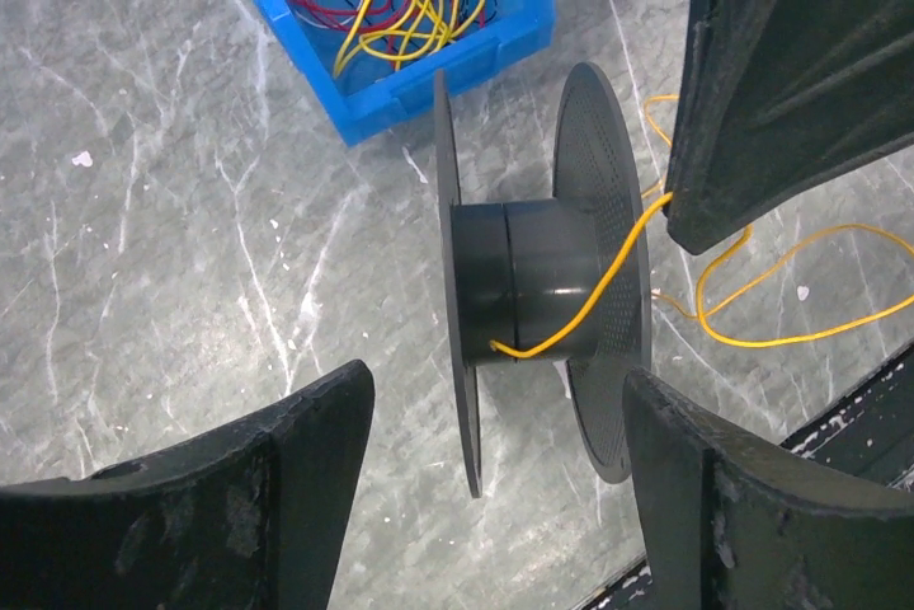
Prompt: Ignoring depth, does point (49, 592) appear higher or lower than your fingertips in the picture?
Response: Lower.

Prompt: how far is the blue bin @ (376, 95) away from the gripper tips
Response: Approximately 24.1 cm.

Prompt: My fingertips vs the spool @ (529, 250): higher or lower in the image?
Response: Lower.

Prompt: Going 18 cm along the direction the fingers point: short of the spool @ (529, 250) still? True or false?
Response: false

